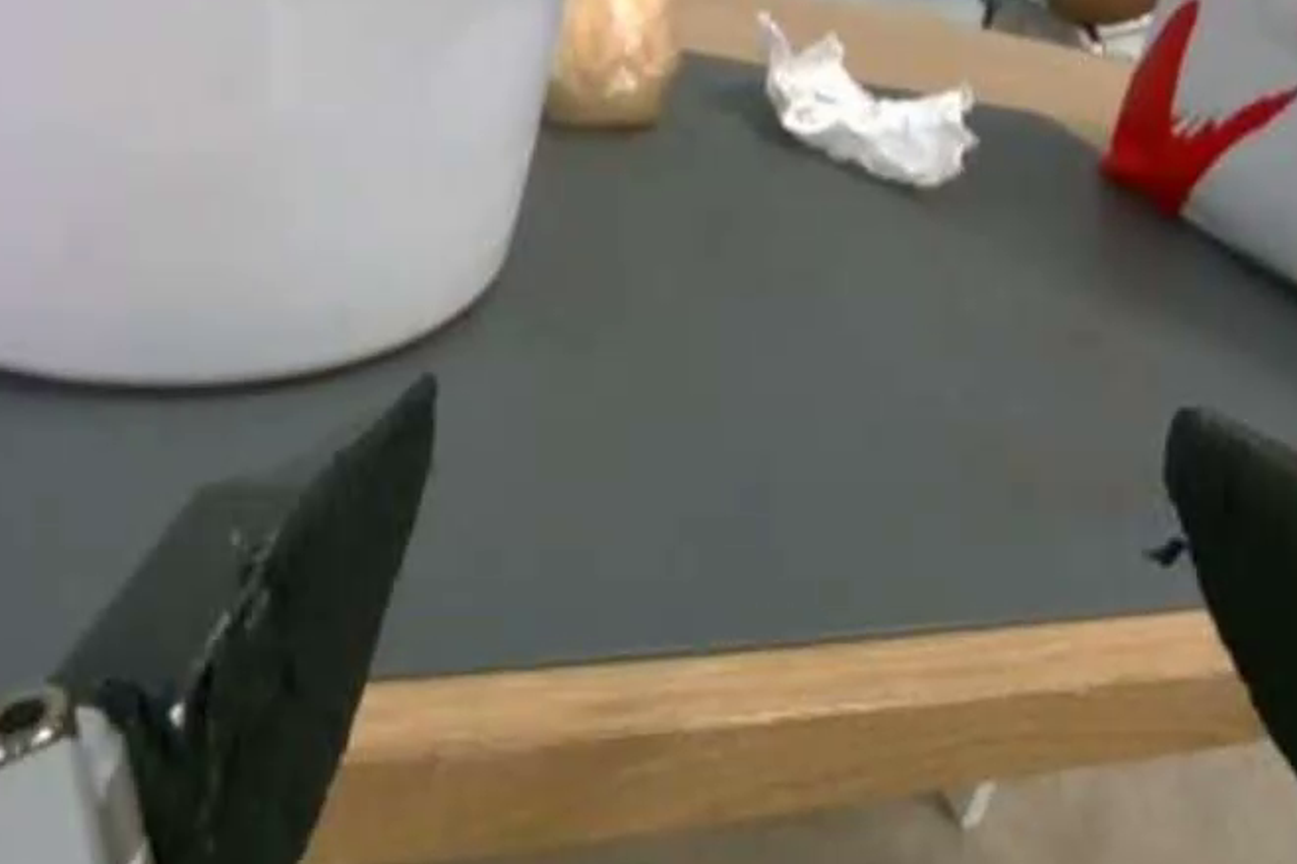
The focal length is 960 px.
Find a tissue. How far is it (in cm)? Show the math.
Position in the image: (912, 142)
Opposite edges: (767, 70), (968, 151)
Apparent size = sqrt((968 - 767)^2 + (151 - 70)^2) = 217 px
True size: about 10.0 cm
Distance from the camera = focal length * true size / apparent size = 960 * 10.0 / 217 = 44.2 cm
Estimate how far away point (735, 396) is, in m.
0.273
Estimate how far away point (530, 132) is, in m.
0.274
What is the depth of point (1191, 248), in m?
0.485
